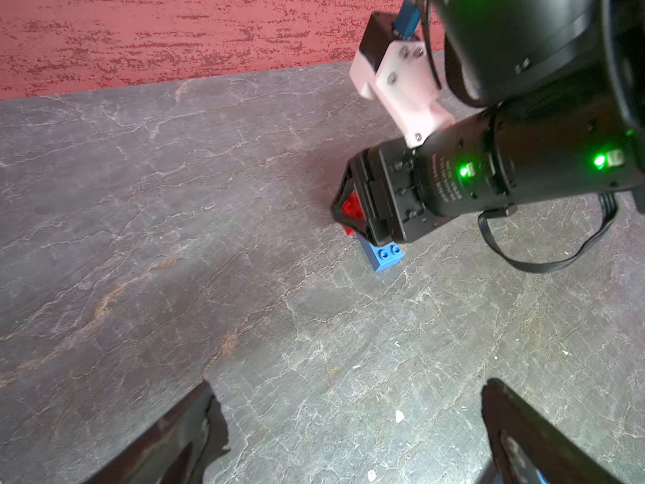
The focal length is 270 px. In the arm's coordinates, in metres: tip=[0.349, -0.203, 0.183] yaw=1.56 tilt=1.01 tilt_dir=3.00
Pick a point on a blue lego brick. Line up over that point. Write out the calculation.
Blue lego brick: pixel (385, 256)
Where the gripper would land: (309, 403)
Error right in the picture ≈ 0.072 m
Error up in the picture ≈ 0.131 m
Picture right, in the arm's axes = (cos(yaw), sin(yaw)) = (cos(1.56), sin(1.56)) = (0.011, 1.000)
Picture up, in the arm's axes = (-sin(yaw), cos(yaw)) = (-1.000, 0.011)
Move = error right · picture right + error up · picture up = 0.072 · (0.011, 1.000) + 0.131 · (-1.000, 0.011) = (-0.130, 0.073) m
New position = tip + move = (0.349, -0.203) + (-0.130, 0.073) = (0.219, -0.130) m
Distance to move = √((-0.130)² + 0.073²) = 0.149 m
Lined up to begin with (within 0.02 m)? 0.149 ≥ 0.02, so no
